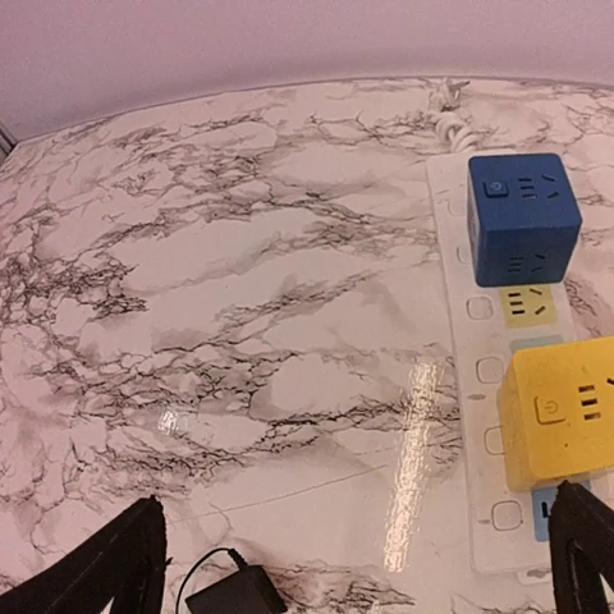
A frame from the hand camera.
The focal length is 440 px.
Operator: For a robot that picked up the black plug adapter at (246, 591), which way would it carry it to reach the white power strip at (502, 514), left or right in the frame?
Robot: right
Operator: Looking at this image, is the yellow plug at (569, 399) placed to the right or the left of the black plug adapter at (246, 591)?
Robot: right
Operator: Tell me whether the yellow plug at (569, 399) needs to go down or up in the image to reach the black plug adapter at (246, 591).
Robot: down
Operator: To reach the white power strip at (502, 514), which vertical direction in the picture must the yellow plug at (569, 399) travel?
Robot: down
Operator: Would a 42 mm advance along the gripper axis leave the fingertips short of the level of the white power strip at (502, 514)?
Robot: yes
